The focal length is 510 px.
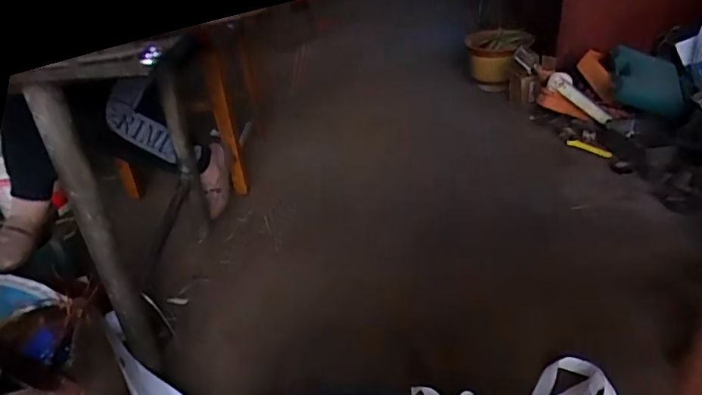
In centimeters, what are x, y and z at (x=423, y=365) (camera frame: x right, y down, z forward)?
(17.0, 39.0, 119.4)

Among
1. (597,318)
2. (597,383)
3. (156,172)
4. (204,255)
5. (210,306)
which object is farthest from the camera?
(204,255)

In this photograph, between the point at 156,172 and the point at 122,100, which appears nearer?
the point at 122,100

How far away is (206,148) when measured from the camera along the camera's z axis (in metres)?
1.441

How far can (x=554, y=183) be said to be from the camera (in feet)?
4.330

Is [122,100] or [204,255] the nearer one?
[122,100]

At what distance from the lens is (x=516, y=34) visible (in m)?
1.729

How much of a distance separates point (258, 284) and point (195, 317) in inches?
6.76

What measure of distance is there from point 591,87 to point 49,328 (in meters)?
1.512

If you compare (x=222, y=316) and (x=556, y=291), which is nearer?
(x=556, y=291)

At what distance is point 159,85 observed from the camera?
1197 mm

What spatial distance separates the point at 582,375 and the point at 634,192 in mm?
631

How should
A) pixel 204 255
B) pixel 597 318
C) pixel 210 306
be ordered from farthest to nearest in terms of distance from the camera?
1. pixel 204 255
2. pixel 210 306
3. pixel 597 318

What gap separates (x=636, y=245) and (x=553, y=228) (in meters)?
0.183

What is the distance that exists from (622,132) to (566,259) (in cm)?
51.4

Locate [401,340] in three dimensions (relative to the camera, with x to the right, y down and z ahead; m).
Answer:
(0.116, 0.332, 1.187)

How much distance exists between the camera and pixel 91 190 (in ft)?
2.566

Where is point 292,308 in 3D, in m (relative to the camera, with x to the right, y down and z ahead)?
(-0.138, 0.261, 1.207)

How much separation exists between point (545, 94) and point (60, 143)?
1292 millimetres

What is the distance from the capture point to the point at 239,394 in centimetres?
123.1

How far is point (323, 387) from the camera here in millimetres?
1239

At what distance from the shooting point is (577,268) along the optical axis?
3.753ft

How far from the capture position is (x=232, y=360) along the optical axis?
1.231 meters
